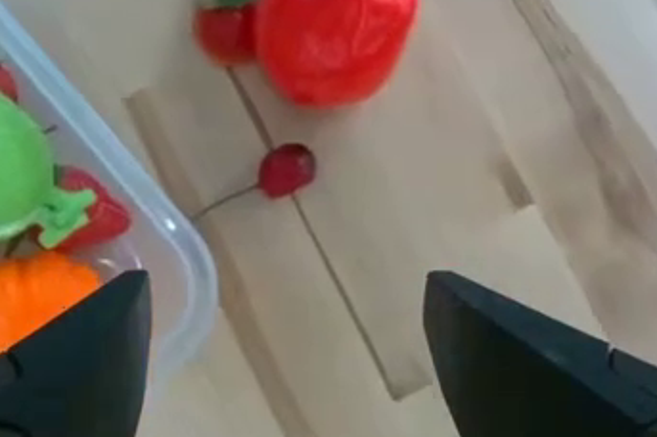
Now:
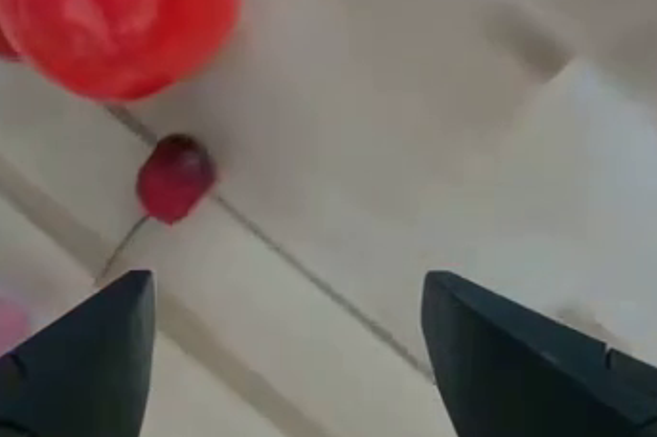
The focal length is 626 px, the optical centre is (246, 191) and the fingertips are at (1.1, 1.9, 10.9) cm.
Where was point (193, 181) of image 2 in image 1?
[303, 173]
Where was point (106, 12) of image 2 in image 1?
[349, 41]
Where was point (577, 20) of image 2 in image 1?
[539, 184]
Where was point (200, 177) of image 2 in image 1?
[305, 174]
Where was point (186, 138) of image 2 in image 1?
[306, 148]
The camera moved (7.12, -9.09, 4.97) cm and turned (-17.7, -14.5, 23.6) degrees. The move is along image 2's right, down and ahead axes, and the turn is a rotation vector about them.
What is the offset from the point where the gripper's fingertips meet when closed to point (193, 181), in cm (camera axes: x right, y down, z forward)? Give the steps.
In image 1: (303, 173)
Lens distortion: small
Corrected for the turn = (303, 173) rotated by (17.7, 14.5, -23.6) degrees = (419, -91)
Parallax in y = -91 - 181 = -272 px
Pixels from centre = -91 - 191 = -282 px
Depth = (focal length * move down - pixels from centre * move ahead) / parallax = (626 * (-9.09) - (-282) * 4.97) / (-272) = (-5690.34 - (-1401.54)) / (-272) = -4288.8 / (-272) = 15.8 cm
Right of the camera = (x - centre x) * depth / focal length = (193 - 246) * 15.8 / 626 = -1.3 cm
Down from the camera = (y - centre y) * depth / focal length = (181 - 191) * 15.8 / 626 = -0.3 cm
Offset = (right, down, depth) - fingertips = (-1.3, -0.3, 15.8) - (1.1, 1.9, 10.9) = (-2.4, -2.2, 4.9) cm
Between the fingers? no
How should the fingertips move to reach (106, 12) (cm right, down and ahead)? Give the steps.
In image 1: (349, 41)
Lens distortion: small
Corrected for the turn = (349, 41) rotated by (17.7, 14.5, -23.6) degrees = (416, -277)
Parallax in x = 416 - 106 = 310 px
Pixels from centre = 416 - 246 = 170 px
Depth = (focal length * move right - pixels from centre * move ahead) / parallax = (626 * 7.12 - 170 * 4.97) / 310 = (4457.12 - 844.9) / 310 = 3612.22 / 310 = 11.7 cm
Right of the camera = (x - centre x) * depth / focal length = (106 - 246) * 11.7 / 626 = -2.6 cm
Down from the camera = (y - centre y) * depth / focal length = (12 - 191) * 11.7 / 626 = -3.3 cm
Offset = (right, down, depth) - fingertips = (-2.6, -3.3, 11.7) - (1.1, 1.9, 10.9) = (-3.7, -5.2, 0.8) cm
Between the fingers? no
